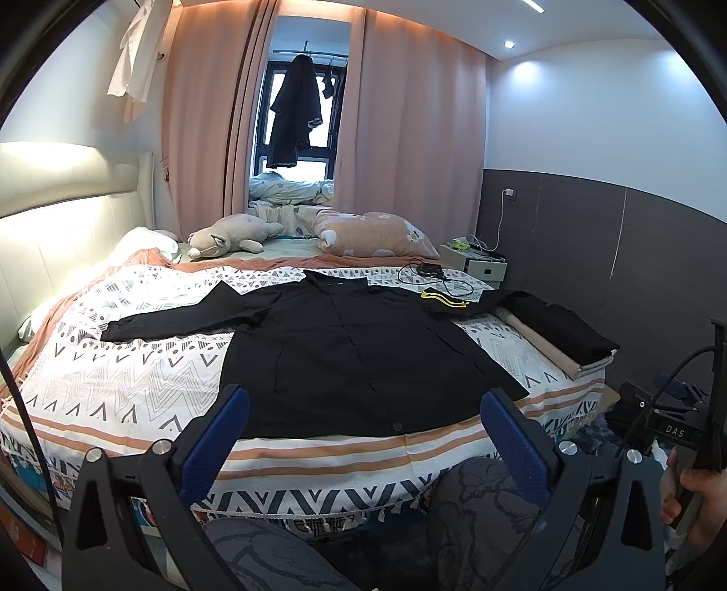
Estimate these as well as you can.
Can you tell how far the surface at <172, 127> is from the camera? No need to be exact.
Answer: It's about 125 cm away.
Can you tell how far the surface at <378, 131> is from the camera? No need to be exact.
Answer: It's about 165 cm away.
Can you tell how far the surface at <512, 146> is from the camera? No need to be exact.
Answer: It's about 167 cm away.
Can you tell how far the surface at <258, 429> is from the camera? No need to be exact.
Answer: It's about 35 cm away.
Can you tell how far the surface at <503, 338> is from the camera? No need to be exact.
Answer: It's about 67 cm away.
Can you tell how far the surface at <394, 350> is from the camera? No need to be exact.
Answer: It's about 59 cm away.
